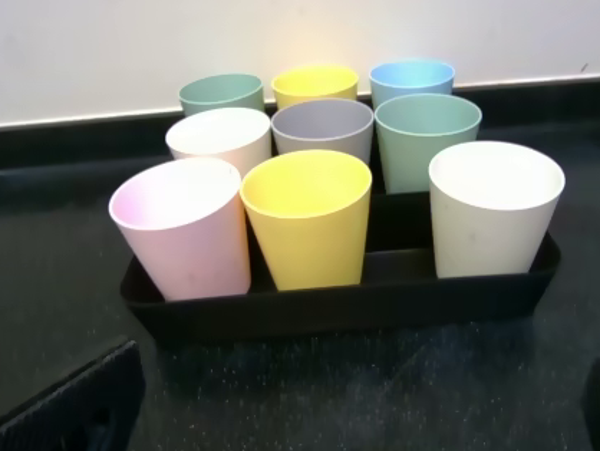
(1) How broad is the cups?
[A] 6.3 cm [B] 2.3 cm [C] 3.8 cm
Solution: [A]
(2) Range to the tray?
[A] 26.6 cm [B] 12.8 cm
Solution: [A]
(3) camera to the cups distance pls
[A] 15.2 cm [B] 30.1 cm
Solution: [B]
